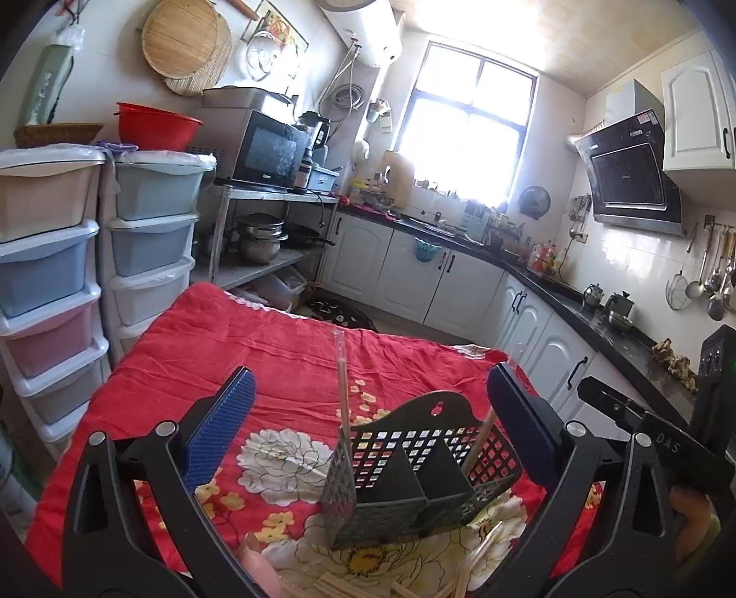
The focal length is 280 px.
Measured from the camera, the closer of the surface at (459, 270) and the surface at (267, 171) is the surface at (267, 171).
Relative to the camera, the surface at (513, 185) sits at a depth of 215 cm.
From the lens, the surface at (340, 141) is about 203 cm away.
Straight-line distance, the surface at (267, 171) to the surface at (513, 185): 210 cm.
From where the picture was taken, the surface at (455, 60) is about 200 cm away.
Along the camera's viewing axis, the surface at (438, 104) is 217 cm out.
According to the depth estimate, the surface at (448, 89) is 211 cm from the camera.
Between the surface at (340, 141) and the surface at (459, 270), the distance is 136 cm.
